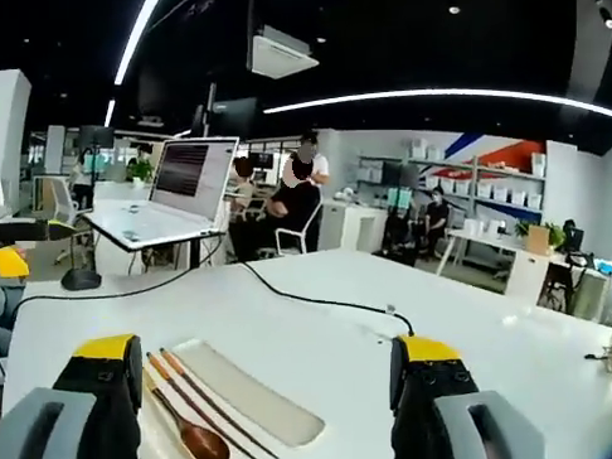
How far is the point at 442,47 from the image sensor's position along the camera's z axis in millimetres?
2298

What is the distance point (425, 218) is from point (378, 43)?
2745mm

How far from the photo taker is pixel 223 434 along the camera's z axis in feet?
0.691

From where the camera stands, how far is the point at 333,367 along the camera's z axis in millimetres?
366

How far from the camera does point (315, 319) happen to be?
51.4 cm

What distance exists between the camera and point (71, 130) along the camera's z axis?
3.004m

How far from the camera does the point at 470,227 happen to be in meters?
2.620

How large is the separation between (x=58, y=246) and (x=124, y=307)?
287.9cm

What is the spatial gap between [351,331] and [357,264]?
472 mm

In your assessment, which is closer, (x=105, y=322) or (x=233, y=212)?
(x=105, y=322)

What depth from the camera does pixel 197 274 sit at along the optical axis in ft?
2.098

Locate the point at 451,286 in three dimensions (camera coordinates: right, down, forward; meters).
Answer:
(0.504, 0.196, 0.798)

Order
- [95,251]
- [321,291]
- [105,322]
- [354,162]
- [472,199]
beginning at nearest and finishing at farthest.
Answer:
1. [105,322]
2. [321,291]
3. [95,251]
4. [472,199]
5. [354,162]

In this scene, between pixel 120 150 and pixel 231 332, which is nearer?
pixel 231 332

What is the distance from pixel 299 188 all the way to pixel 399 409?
232.3cm

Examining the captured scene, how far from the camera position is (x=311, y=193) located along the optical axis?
2378mm

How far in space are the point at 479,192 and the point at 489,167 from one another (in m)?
0.517

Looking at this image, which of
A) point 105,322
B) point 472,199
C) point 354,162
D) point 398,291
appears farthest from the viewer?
point 354,162

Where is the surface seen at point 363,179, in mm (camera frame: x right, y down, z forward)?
(1188, -1002, 5287)

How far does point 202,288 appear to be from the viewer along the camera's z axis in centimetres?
56.7

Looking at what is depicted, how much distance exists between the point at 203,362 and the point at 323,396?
0.173m

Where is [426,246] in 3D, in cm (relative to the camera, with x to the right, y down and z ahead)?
(192.5, 27.8, 391.9)

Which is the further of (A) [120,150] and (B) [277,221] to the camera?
(A) [120,150]
